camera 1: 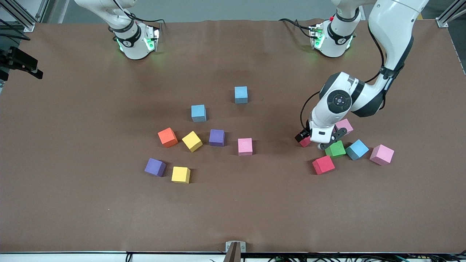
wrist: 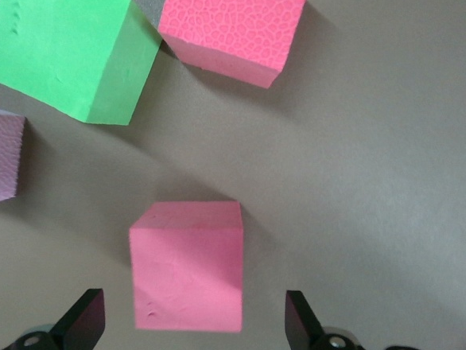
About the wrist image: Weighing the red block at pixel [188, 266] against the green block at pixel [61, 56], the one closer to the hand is the red block.
